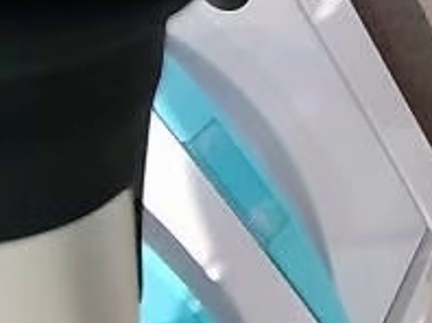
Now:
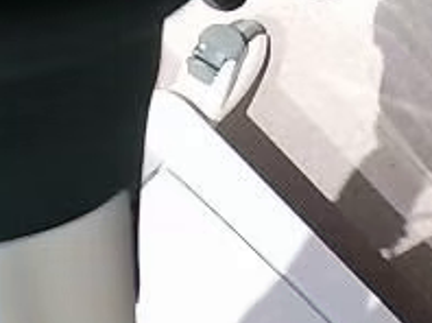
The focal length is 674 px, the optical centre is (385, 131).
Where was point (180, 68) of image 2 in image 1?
out of view
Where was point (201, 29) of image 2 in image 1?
out of view
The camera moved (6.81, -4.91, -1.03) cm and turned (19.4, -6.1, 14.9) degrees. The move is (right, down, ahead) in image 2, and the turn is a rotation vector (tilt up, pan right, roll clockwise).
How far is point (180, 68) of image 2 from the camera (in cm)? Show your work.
Match in image 1: out of view, so can't triangulate
Estimated depth ≈ 67.1 cm
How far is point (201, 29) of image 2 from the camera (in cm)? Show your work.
Match in image 1: out of view, so can't triangulate
Estimated depth ≈ 70.6 cm
